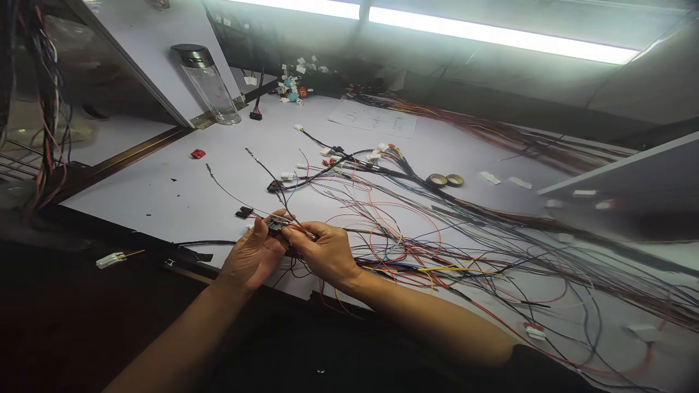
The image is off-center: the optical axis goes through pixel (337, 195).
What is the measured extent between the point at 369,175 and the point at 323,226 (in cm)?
25.7

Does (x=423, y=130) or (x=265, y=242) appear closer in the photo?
(x=265, y=242)

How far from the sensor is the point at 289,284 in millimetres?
269

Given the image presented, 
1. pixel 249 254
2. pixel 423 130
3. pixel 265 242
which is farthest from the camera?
pixel 423 130

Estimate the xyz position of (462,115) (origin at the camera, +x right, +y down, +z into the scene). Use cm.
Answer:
(48.6, -41.2, 67.3)

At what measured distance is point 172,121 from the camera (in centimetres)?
54.7

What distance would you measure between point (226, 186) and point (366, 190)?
1.042 feet

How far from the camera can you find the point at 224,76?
53.6 cm

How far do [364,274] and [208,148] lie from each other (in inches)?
20.75

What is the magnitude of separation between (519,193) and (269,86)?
3.098 ft

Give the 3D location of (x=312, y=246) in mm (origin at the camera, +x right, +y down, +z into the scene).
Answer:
(-31, 86, 216)

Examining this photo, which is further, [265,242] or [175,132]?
[175,132]

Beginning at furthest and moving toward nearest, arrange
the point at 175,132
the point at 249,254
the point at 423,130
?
the point at 423,130 → the point at 175,132 → the point at 249,254

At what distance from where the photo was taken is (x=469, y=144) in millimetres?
553

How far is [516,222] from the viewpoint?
384 millimetres

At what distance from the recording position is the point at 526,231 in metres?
0.383

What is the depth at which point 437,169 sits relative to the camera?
0.459 m

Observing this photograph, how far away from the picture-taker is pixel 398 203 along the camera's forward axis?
15.17 inches

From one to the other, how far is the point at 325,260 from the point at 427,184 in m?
0.352

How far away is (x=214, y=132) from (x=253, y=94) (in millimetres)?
295

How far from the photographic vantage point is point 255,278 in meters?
0.225

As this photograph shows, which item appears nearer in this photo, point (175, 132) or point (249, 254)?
point (249, 254)

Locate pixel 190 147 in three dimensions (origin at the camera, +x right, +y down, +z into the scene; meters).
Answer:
(-0.383, -0.165, 0.450)
